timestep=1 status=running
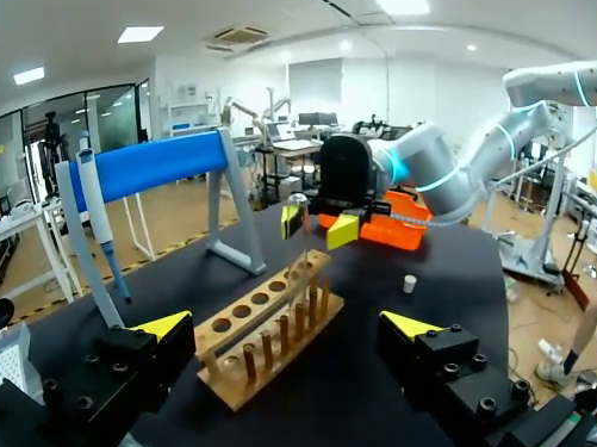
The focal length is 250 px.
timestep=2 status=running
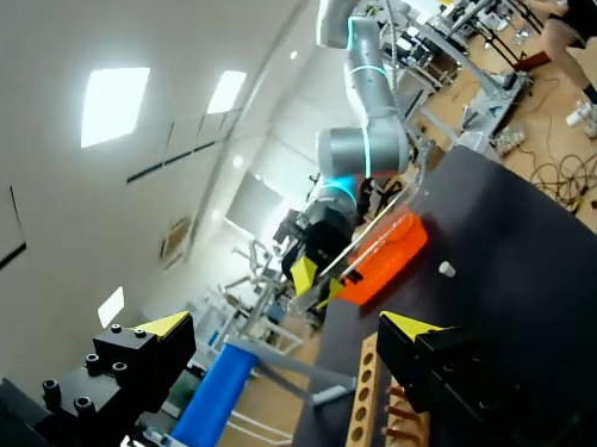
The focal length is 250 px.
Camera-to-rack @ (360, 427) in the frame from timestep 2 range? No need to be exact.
I'd estimate 0.2 metres.
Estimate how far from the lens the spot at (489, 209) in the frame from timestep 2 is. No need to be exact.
The camera is 0.4 metres from the spot at (489, 209) in the frame from timestep 2.
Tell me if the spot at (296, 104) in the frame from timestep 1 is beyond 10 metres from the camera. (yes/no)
No
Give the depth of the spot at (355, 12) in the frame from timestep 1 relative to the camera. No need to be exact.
I'd estimate 2.5 metres.
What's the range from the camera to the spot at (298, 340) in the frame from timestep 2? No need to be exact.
I'd estimate 3.1 metres.
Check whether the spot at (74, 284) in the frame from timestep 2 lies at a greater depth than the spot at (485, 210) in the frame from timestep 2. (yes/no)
Yes
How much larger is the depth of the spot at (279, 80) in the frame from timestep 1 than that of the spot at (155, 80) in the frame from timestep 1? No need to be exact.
My estimate is 2.3 metres.
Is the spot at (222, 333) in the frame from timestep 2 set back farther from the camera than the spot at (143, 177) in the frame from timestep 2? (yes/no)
Yes
